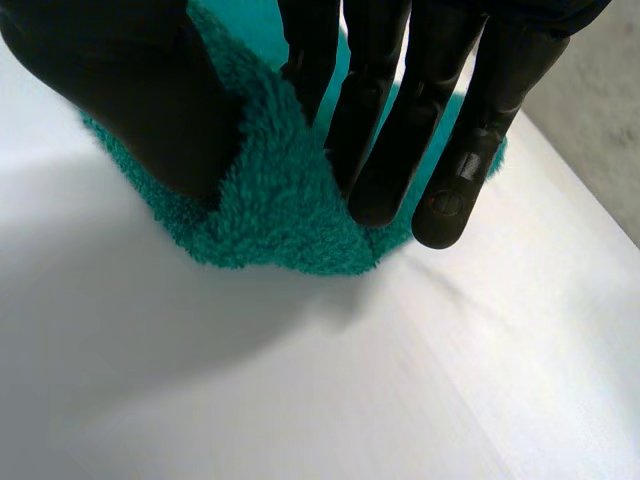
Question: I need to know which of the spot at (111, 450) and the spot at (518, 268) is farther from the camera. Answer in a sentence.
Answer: Of the pair the spot at (111, 450) and the spot at (518, 268), the one farther out is the spot at (518, 268).

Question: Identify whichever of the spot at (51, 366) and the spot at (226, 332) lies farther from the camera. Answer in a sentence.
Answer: Between the spot at (51, 366) and the spot at (226, 332), the more distant from the lens is the spot at (226, 332).

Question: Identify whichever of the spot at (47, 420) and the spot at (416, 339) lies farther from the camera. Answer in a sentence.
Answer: From the camera's viewpoint, the farther of the spot at (47, 420) and the spot at (416, 339) is the spot at (416, 339).

